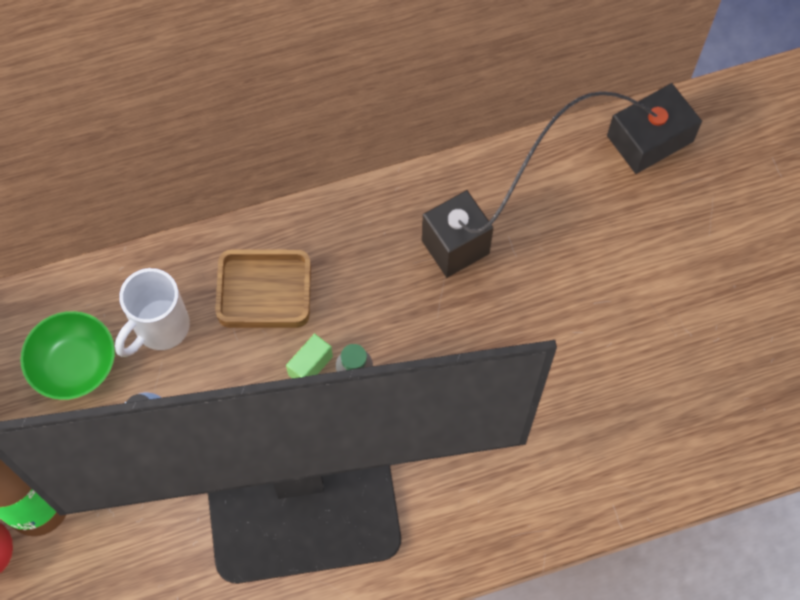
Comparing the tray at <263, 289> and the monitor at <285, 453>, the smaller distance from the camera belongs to the monitor.
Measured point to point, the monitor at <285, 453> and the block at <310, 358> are 0.26m apart.
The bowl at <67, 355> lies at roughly 1.66m from the camera.
